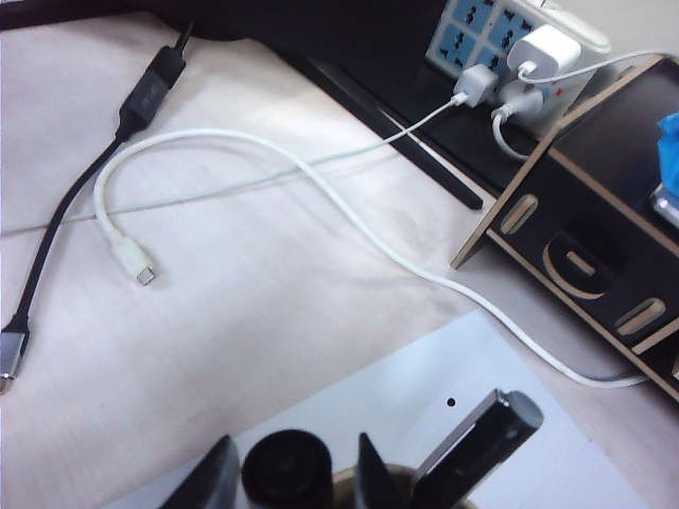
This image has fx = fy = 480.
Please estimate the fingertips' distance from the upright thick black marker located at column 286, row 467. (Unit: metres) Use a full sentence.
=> The Euclidean distance from the gripper fingertips to the upright thick black marker located at column 286, row 467 is 0.007 m.
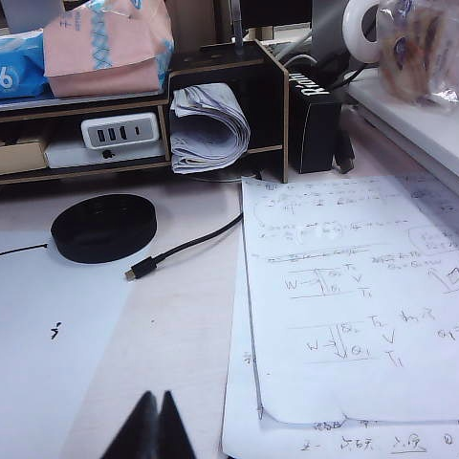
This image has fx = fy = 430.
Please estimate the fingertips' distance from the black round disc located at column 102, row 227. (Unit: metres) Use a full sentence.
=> The Euclidean distance from the gripper fingertips to the black round disc located at column 102, row 227 is 0.348 m.
